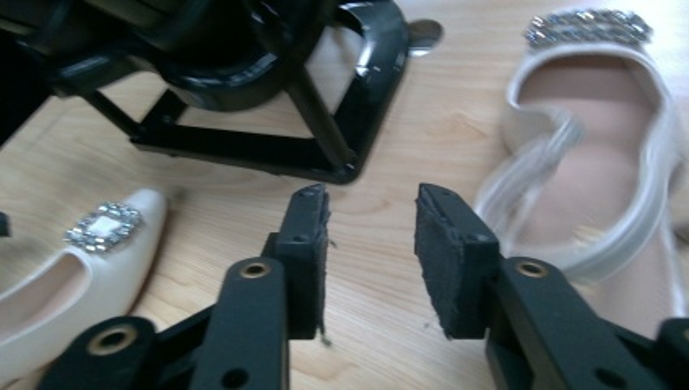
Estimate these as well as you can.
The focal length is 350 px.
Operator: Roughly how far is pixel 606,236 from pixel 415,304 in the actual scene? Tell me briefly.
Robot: The real-world distance between pixel 606,236 and pixel 415,304 is approximately 9.7 centimetres.
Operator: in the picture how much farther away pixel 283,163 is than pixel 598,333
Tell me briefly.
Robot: Behind pixel 598,333, at a greater camera distance, sits pixel 283,163, by 21.3 centimetres.
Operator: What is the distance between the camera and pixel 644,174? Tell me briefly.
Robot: Pixel 644,174 lies at roughly 16.4 centimetres from the camera.
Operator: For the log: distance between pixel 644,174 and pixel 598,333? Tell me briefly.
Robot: The estimated distance from pixel 598,333 to pixel 644,174 is 15.4 centimetres.
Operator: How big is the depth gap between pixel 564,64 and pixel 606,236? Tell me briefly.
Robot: From the camera, pixel 564,64 is more distant than pixel 606,236 by 3.4 centimetres.
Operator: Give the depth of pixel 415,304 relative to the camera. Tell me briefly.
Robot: From where the picture was taken, pixel 415,304 is about 18.9 centimetres away.
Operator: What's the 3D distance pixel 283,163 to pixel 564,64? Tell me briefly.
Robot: Measured in 3D, the distance from pixel 283,163 to pixel 564,64 is 19.0 centimetres.
